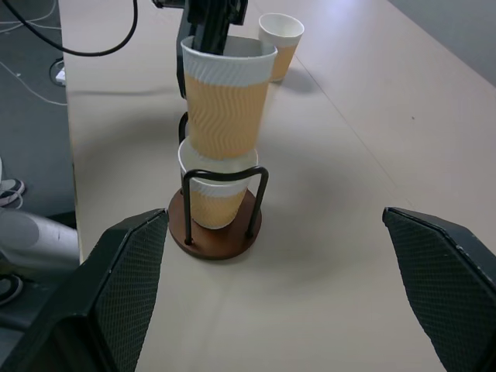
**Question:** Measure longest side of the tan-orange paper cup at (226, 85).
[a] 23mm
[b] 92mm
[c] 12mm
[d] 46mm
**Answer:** b

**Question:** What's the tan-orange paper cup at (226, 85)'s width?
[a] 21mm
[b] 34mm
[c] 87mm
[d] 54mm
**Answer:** d

